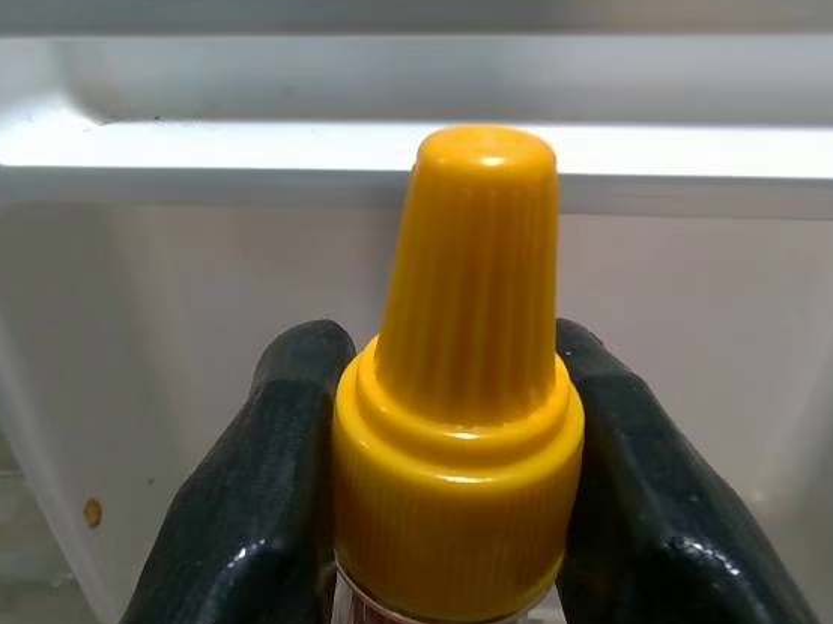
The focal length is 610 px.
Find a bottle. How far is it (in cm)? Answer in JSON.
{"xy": [459, 412], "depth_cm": 6.1}
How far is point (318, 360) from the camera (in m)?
0.078
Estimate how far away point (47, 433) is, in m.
0.242
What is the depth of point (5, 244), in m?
0.204
